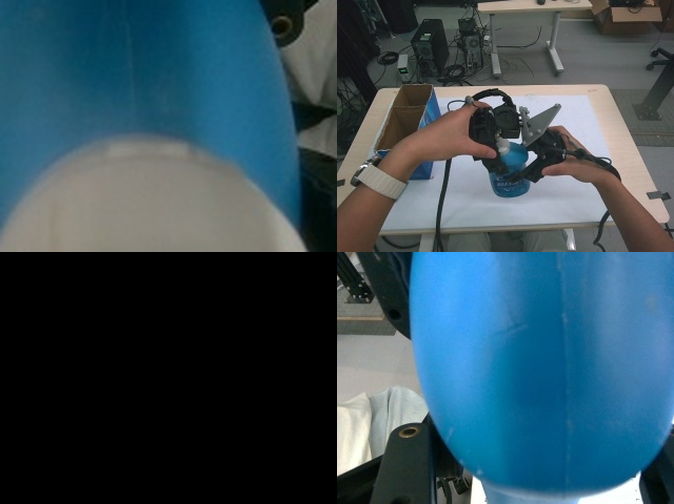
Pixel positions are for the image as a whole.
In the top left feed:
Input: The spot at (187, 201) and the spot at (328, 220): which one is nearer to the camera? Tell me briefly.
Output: The spot at (187, 201), it seems.
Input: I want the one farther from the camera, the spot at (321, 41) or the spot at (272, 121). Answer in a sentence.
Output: The spot at (321, 41), it's more distant.
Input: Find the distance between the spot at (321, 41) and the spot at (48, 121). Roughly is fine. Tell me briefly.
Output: Straight line: 469 mm.
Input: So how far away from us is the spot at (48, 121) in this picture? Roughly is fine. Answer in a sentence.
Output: I'd say 64 mm.
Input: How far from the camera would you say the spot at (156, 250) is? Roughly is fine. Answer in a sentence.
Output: The camera is 54 mm from the spot at (156, 250).
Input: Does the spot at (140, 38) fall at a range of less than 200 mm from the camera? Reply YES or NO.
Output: YES.
